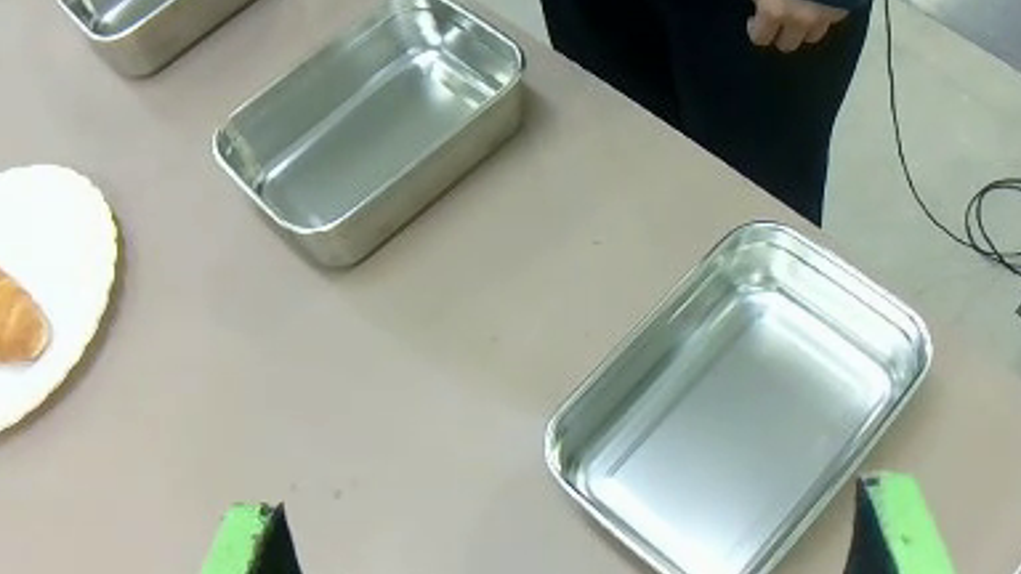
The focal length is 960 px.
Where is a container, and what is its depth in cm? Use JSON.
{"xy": [743, 407], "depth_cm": 50.6}
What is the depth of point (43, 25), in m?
0.750
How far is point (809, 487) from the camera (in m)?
0.477
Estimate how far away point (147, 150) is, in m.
0.653
